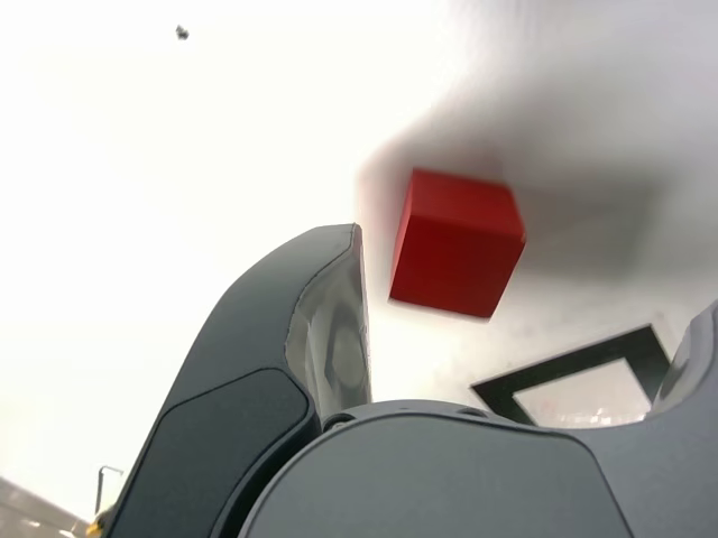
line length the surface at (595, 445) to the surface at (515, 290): 158 mm
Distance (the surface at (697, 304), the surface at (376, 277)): 147 mm
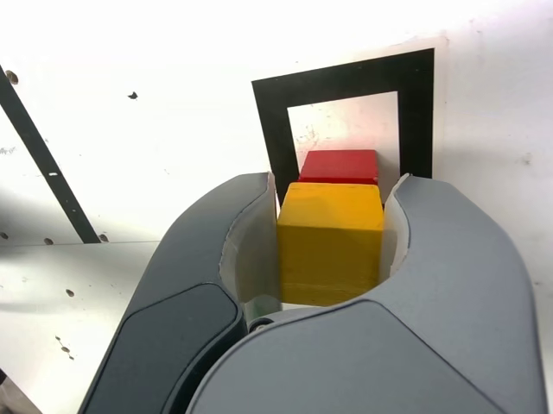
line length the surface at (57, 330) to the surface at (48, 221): 175 mm
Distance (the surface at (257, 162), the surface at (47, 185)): 182 mm
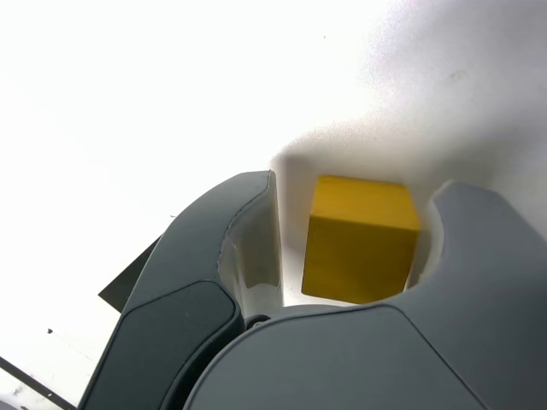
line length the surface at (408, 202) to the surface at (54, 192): 198 mm
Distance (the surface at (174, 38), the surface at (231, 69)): 28 mm
